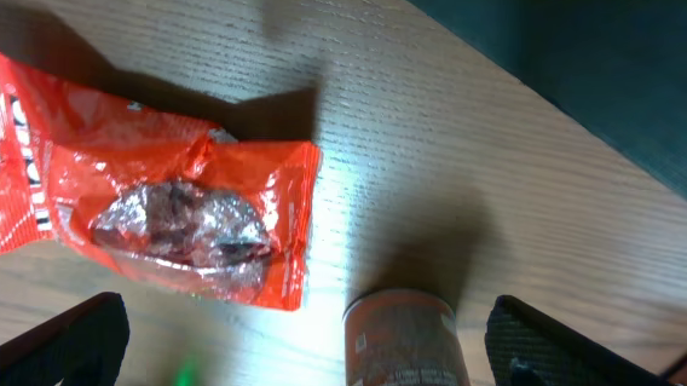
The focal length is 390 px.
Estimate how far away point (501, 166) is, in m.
0.181
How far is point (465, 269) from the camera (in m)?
0.217
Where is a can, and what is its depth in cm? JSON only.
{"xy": [404, 351], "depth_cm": 19.3}
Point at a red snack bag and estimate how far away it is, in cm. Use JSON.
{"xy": [98, 173], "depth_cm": 15.2}
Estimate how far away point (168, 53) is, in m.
0.163
